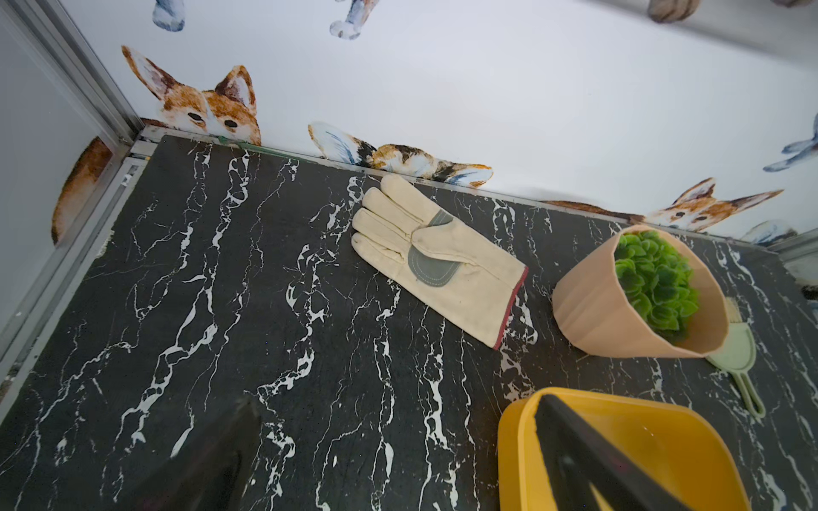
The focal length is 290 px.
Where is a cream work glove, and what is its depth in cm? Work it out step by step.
Location: (419, 245)
Edge pixels: (362, 204), (510, 309)
Apparent size = sqrt((510 - 362)**2 + (309 - 204)**2) = 181 px
Physical size ~ 24.0 cm
Distance from the camera = focal length * physical size / apparent size = 290 * 24.0 / 181 = 38.5 cm
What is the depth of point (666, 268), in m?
0.300
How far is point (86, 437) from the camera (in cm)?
25.2
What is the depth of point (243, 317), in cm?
31.9
